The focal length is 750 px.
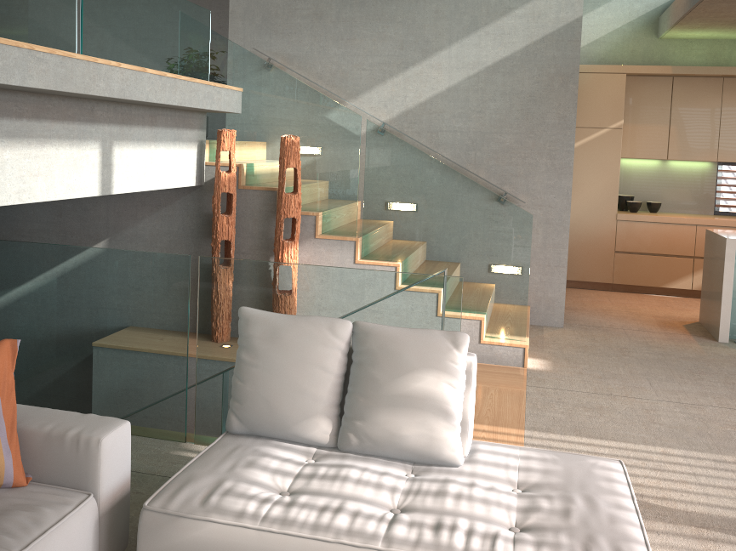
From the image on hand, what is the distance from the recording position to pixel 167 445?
3.93 metres

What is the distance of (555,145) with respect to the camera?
261 inches

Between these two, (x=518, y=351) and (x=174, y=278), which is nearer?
(x=174, y=278)

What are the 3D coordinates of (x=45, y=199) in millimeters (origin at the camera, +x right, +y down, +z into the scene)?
(-1731, -407, 3980)

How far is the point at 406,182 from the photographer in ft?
18.5

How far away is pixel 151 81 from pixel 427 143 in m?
3.11

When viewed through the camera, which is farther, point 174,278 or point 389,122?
point 389,122

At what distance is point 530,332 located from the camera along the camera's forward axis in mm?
6636

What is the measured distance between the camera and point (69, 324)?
4.02m

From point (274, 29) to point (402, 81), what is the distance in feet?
4.46

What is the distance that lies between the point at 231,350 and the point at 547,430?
1.86 meters

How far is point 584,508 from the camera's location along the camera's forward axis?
8.48 feet

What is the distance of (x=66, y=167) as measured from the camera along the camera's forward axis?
413 centimetres

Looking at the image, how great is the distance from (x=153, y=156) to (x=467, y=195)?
2.27 meters

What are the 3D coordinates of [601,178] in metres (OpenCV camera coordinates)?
(2.66, -1.10, 8.54)

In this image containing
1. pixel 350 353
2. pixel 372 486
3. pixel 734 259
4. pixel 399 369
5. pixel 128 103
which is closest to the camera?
pixel 372 486

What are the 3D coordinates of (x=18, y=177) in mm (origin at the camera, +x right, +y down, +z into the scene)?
(-1773, -496, 3744)

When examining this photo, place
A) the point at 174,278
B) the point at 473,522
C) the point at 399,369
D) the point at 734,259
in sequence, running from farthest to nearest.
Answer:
1. the point at 734,259
2. the point at 174,278
3. the point at 399,369
4. the point at 473,522

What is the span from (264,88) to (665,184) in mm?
5436

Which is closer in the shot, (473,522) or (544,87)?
(473,522)

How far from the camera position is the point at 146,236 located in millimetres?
6086

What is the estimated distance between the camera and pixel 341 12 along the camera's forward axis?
6842 mm

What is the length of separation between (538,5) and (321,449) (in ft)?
16.1
